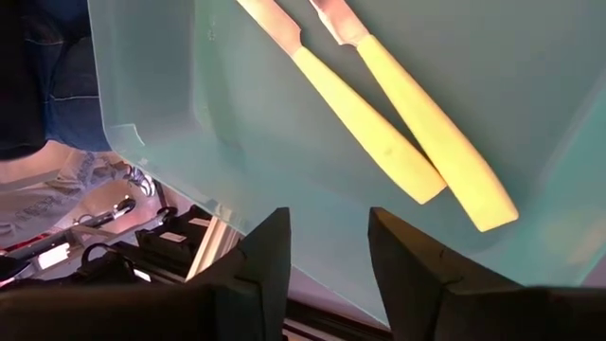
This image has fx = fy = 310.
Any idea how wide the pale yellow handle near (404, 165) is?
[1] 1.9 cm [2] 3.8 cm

1

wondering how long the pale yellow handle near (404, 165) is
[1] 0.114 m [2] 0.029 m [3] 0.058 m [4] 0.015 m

1

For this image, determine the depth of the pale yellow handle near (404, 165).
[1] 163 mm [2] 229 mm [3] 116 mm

1

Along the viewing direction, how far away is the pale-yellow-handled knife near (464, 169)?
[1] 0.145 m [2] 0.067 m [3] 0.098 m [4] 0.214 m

1

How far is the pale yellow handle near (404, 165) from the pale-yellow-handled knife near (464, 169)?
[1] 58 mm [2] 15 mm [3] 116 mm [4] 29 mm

4

